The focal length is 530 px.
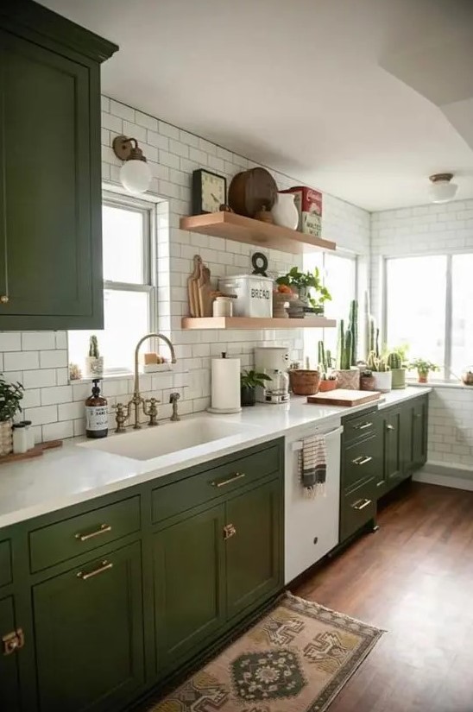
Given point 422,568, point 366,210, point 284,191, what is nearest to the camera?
point 422,568

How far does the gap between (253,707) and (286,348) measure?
7.08ft

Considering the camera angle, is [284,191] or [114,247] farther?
[284,191]

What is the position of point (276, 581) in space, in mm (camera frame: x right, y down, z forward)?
(199, 1115, 2600)

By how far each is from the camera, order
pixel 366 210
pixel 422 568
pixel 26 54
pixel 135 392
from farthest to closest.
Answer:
1. pixel 366 210
2. pixel 422 568
3. pixel 135 392
4. pixel 26 54

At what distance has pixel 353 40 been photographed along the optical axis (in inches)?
78.9

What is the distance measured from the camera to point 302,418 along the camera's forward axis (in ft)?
9.41

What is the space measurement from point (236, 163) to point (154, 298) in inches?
42.7

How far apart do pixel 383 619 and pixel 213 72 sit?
2.65 meters

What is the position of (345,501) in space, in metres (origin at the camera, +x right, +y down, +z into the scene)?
(0.67, 0.89, 3.22)

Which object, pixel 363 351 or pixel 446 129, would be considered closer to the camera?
pixel 446 129

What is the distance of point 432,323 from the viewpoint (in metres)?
4.91

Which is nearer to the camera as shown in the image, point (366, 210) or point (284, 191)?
point (284, 191)

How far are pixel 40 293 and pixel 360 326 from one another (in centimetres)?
371

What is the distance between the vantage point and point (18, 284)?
1.75 m

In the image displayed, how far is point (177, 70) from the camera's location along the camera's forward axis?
7.38ft

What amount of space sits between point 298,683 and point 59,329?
1654 mm

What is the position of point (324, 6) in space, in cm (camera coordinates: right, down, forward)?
(30, -118, 178)

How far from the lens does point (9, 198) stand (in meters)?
1.71

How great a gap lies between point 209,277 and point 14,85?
60.7 inches

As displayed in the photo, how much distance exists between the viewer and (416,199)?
4.59m

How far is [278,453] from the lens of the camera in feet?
8.41

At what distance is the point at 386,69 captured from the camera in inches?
87.8
